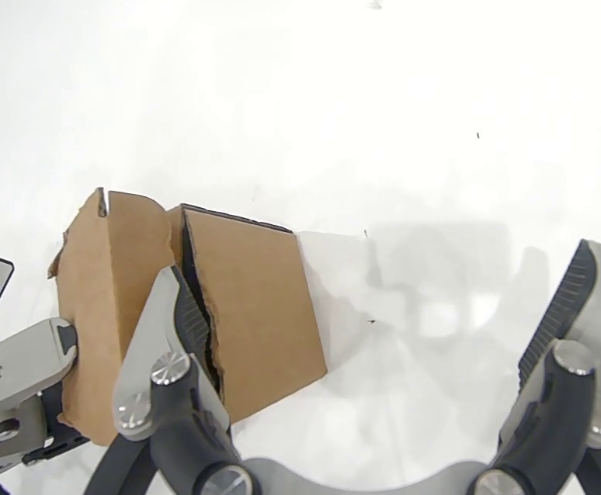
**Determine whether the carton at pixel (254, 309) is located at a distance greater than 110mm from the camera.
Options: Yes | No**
Yes

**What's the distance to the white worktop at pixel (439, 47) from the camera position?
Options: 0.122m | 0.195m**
0.195m

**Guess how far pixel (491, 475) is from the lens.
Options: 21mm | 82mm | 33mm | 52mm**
52mm

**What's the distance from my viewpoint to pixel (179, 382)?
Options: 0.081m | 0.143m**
0.081m

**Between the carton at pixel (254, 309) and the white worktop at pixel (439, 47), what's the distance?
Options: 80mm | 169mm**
169mm

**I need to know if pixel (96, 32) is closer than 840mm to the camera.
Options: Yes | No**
Yes

